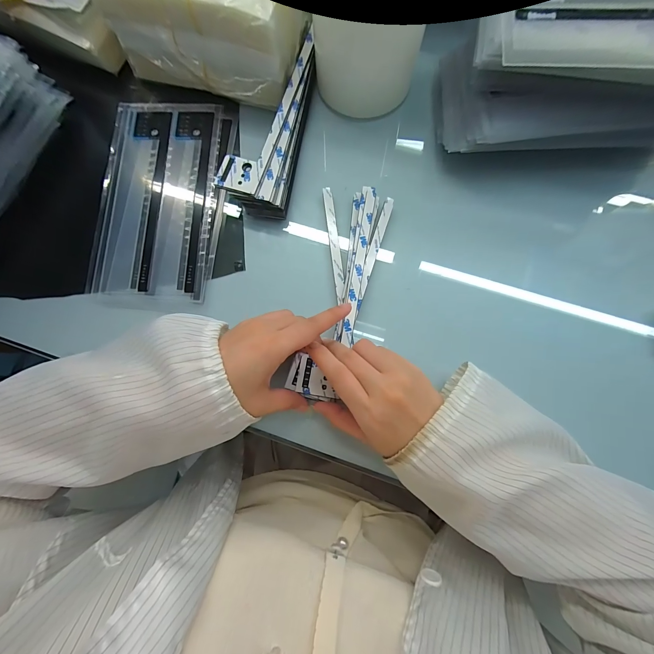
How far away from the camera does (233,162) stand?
303 mm

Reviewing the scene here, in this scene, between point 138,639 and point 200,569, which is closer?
point 138,639

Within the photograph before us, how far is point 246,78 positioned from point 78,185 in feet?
0.837

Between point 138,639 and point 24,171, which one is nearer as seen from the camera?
point 138,639

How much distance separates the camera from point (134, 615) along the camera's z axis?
16.8cm

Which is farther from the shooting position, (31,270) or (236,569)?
(31,270)

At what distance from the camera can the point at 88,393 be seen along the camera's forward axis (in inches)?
8.31

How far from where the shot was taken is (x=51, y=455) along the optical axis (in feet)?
0.683

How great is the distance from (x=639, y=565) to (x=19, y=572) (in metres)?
0.409

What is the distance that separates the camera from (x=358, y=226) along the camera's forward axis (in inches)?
12.32

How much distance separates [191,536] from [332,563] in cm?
11.7

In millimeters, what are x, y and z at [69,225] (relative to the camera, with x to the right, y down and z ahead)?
(-333, -132, 379)

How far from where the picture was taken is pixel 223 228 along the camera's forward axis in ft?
1.073

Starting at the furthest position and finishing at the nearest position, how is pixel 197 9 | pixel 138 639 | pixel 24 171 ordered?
pixel 24 171 > pixel 197 9 > pixel 138 639

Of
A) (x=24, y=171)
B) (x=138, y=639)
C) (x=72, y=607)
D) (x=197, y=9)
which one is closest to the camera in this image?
(x=138, y=639)

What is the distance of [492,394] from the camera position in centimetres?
25.0

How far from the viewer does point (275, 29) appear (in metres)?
0.270

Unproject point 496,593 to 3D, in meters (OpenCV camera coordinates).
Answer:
(0.143, 0.225, 0.247)

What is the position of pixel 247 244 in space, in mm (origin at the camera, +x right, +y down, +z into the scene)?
(-89, -92, 327)

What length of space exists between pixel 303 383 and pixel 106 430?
0.152m

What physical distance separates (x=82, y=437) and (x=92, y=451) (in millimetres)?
13

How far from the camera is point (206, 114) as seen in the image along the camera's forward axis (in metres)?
0.346

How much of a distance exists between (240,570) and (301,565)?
5.0cm
